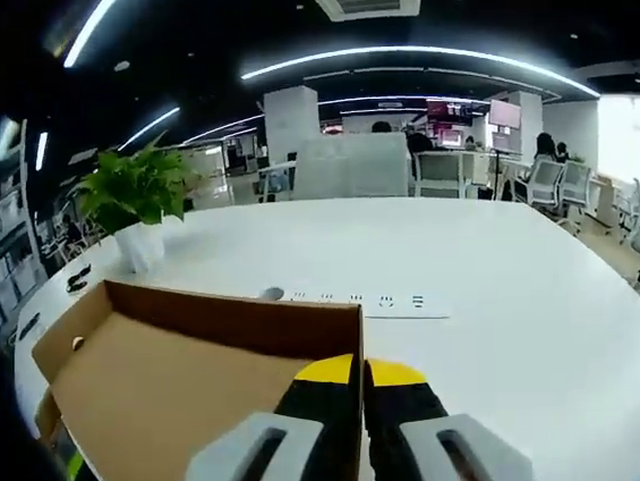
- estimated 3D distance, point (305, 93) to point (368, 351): 589.5 cm
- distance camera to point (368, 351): 23.3 cm
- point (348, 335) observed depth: 13.0 cm
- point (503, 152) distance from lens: 244.0 cm
